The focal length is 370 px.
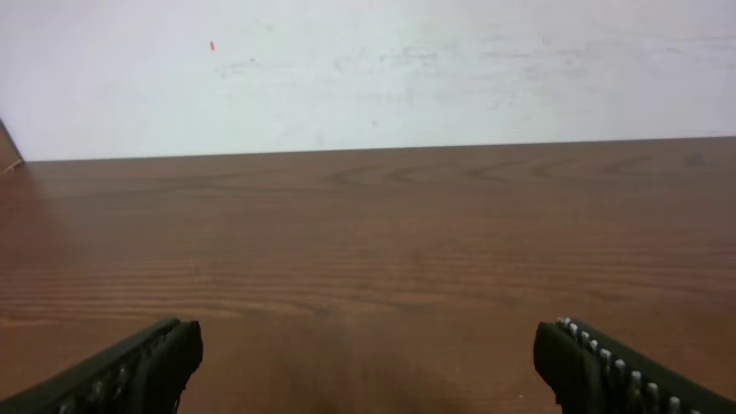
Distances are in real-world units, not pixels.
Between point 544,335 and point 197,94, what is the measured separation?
599 millimetres

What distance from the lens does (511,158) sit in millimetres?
575

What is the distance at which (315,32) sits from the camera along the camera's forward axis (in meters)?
0.527

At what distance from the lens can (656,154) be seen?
57.4cm

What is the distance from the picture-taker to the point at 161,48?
20.90 inches

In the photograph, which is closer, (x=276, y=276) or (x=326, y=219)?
(x=276, y=276)

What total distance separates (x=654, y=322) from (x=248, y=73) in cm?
56.4

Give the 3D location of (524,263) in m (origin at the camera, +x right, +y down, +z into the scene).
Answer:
(0.151, 0.055, 0.367)

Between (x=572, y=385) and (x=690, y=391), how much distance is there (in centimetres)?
2.2

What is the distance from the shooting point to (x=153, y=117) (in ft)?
1.908

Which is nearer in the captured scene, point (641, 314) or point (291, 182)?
point (641, 314)

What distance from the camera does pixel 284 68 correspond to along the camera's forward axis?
55.0 centimetres

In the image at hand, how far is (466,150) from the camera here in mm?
604

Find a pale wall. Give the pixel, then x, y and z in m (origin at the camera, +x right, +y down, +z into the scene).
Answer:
[368,69], at (-0.004, -0.205, 0.554)

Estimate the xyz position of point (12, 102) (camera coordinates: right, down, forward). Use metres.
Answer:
(-0.547, -0.160, 0.565)

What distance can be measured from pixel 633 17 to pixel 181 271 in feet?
2.210

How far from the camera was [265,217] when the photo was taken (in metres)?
0.450

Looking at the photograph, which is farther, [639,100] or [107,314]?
[639,100]
